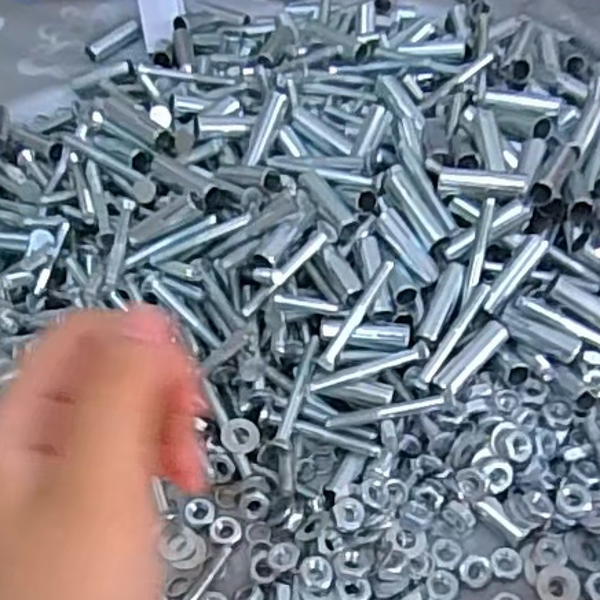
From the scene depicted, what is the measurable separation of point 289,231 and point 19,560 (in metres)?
0.21

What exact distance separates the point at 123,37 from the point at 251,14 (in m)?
0.09

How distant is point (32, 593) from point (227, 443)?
153mm

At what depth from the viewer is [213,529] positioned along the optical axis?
312mm

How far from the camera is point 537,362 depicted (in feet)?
1.11

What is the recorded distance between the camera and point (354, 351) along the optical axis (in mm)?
341

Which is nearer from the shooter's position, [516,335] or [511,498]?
[511,498]

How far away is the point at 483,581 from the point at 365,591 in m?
0.05

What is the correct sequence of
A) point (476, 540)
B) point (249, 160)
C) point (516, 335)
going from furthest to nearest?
point (249, 160) → point (516, 335) → point (476, 540)

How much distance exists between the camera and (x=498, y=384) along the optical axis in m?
0.34

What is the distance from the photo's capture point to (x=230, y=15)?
55.0cm

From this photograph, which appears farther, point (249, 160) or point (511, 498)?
point (249, 160)

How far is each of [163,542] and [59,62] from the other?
14.27 inches

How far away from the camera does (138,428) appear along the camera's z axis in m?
0.19

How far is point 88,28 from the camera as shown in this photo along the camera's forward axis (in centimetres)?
56.5

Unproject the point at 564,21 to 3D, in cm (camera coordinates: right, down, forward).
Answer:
(16.5, -16.8, 52.0)

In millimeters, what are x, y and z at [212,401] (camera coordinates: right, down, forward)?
(-39, 46, 338)

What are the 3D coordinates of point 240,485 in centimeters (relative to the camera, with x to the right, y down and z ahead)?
(-2.5, 8.0, 31.9)

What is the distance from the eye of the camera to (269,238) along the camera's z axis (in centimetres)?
36.1

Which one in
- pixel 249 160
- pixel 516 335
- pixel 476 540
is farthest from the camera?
pixel 249 160

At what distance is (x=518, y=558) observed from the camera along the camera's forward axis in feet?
0.98

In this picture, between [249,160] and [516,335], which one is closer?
[516,335]

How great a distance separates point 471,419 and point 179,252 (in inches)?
6.05
